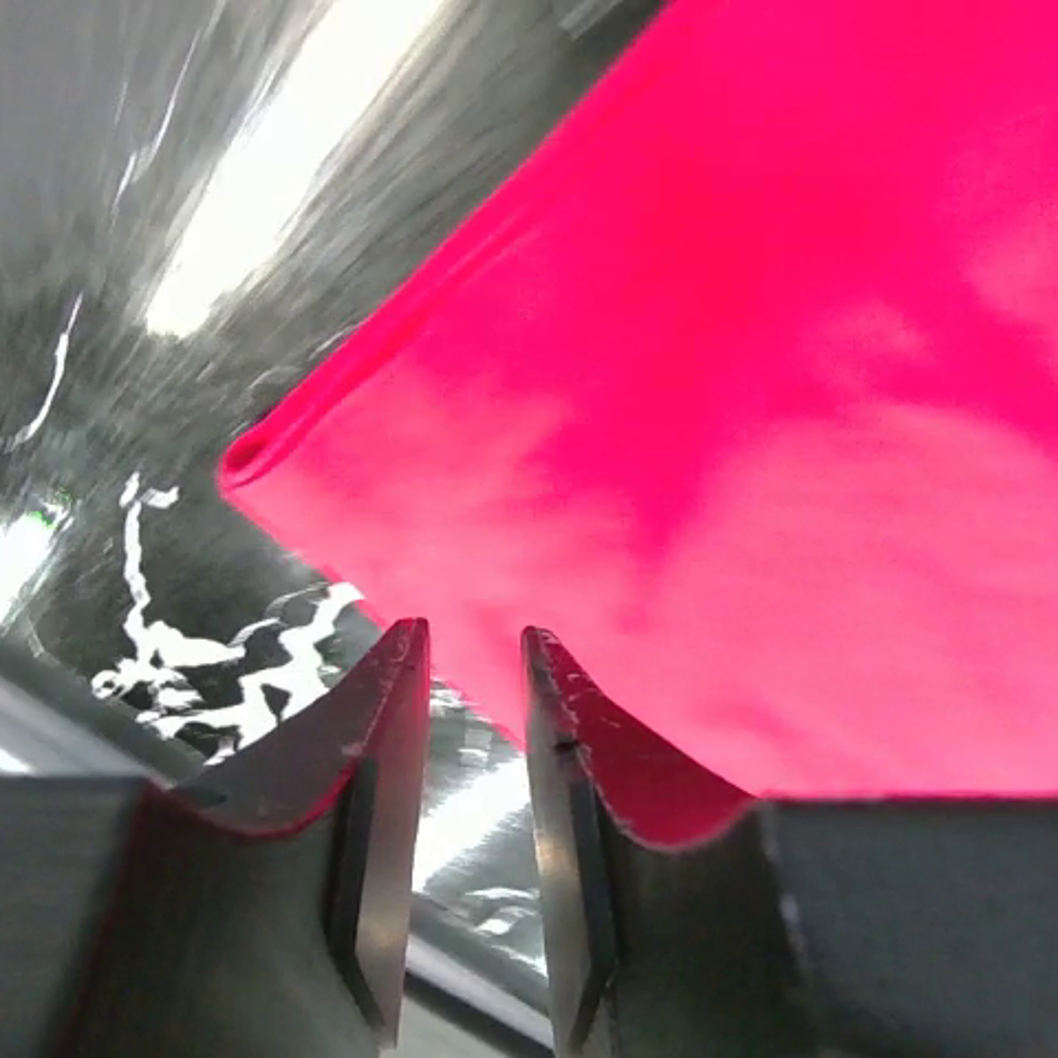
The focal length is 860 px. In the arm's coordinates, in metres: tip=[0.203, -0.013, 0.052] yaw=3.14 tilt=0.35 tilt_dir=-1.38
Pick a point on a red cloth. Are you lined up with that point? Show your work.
Red cloth: at (783, 397)
Spot straight below the gripper: (490, 541)
Error right in the picture ≈ 0.055 m
Error up in the picture ≈ 0.035 m
Picture right, in the arm's axes = (cos(yaw), sin(yaw)) = (cos(3.14), sin(3.14)) = (-1.000, 0.002)
Picture up, in the arm's axes = (-sin(yaw), cos(yaw)) = (-0.002, -1.000)
Move = error right × picture right + error up × picture up = 0.055 × (-1.000, 0.002) + 0.035 × (-0.002, -1.000) = (-0.055, -0.035) m
New position = tip + move = (0.203, -0.013) + (-0.055, -0.035) = (0.148, -0.048) m
Length of the move = √((-0.055)² + (-0.035)²) = 0.065 m
Lined up (within 0.02 m)? 0.065 ≥ 0.02, so no
